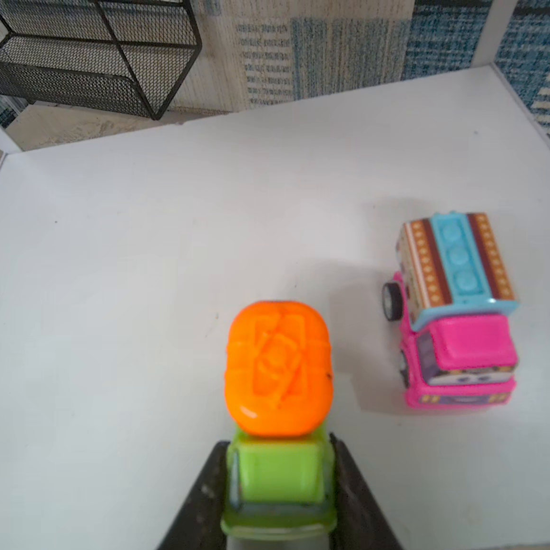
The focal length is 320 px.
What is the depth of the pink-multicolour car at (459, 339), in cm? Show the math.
Physical size ~ 5.5 cm
Endpoints: (429, 219), (476, 408)
Apparent size = sqrt((476 - 429)**2 + (408 - 219)**2) = 195 px
Depth = focal length * physical size / apparent size = 320 * 5.5 / 195 = 9.0 cm
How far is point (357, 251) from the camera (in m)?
0.134
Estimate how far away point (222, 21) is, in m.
0.384
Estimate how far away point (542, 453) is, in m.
0.094
